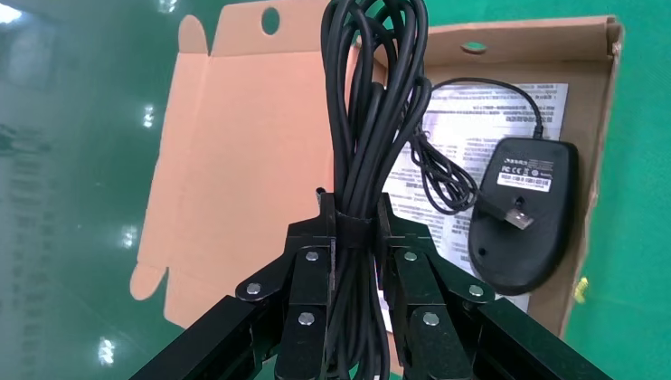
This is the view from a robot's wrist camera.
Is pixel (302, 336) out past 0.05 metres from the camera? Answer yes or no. yes
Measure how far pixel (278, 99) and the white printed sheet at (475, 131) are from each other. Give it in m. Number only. 0.166
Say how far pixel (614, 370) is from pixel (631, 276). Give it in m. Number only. 0.057
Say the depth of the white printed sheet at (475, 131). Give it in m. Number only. 0.288
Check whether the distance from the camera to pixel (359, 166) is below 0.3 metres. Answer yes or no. yes
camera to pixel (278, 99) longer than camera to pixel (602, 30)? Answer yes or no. yes
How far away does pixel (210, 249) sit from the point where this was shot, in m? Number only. 0.378
